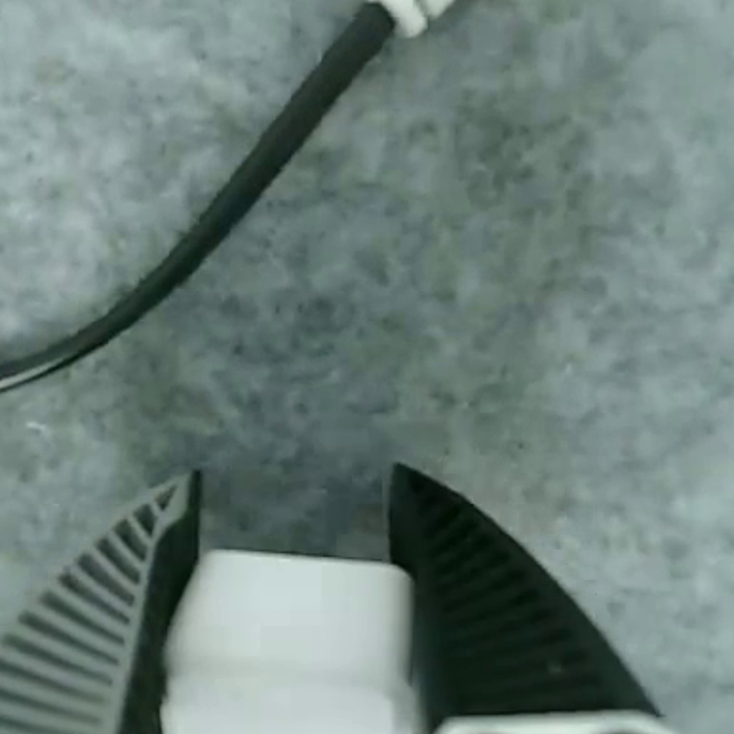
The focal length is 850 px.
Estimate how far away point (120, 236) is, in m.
0.12
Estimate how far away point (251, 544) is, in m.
0.13
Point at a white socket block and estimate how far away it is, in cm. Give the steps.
Position in the image: (289, 698)
Endpoints: (170, 679), (407, 679)
Span in pixels = 407 - 170 = 237 px
Real span ≈ 2.6 cm
Depth = focal length × real span / span in pixels = 850 × 2.6 / 237 = 9.3 cm
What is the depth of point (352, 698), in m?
0.09
